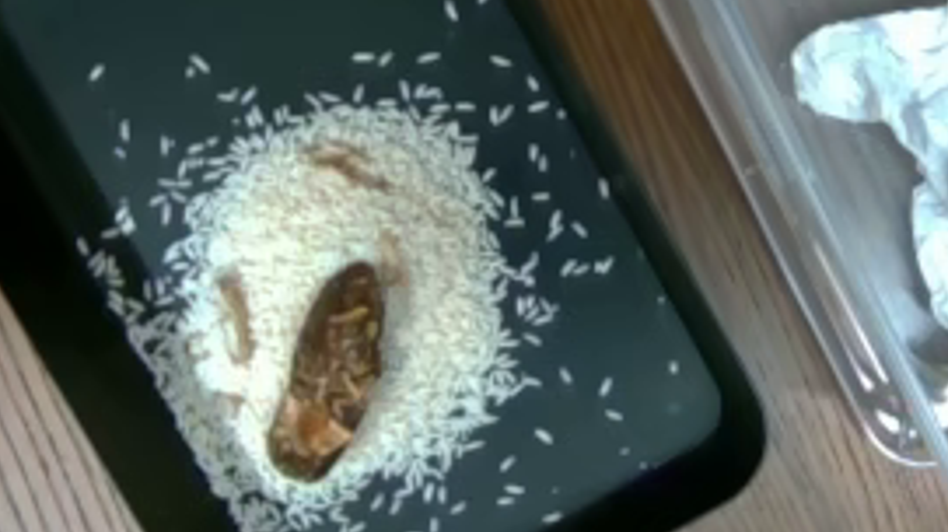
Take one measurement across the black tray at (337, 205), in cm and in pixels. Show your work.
True span ≈ 19.0 cm
Edge pixels: (50, 366), (569, 76)
Span in pixels = √((569 - 50)² + (366 - 76)²) = 595 px
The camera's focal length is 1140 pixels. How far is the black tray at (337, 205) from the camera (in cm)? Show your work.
Distance from the camera = focal length · true span / span in pixels = 1140 · 19.0 / 595 = 36.4 cm
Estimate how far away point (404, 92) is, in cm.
37.5
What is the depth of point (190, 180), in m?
0.374
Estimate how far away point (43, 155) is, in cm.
37.2
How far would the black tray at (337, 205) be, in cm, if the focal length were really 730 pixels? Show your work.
Distance from the camera = focal length · true span / span in pixels = 730 · 19.0 / 595 = 23.3 cm
